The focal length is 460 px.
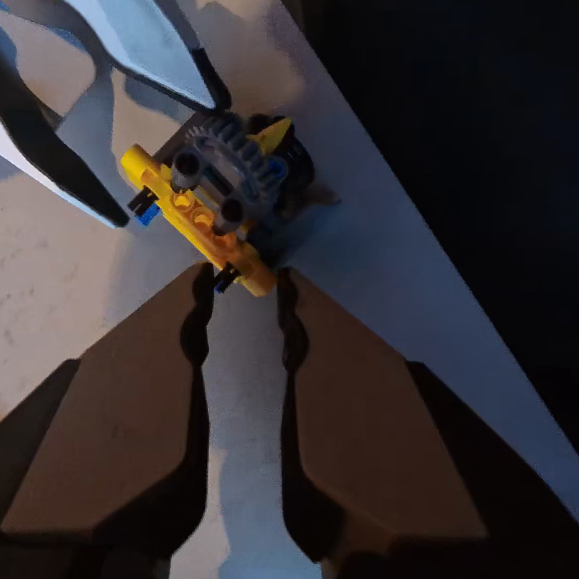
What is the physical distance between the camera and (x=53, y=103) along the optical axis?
0.17 m

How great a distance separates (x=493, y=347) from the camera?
0.16 m

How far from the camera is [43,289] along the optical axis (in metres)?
0.19

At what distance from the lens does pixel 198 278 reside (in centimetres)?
12.0

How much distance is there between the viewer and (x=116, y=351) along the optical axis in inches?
3.64

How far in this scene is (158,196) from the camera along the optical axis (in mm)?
131

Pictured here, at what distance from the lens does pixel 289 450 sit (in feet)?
0.25

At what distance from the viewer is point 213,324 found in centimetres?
18.1

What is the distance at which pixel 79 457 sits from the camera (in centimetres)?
6.9
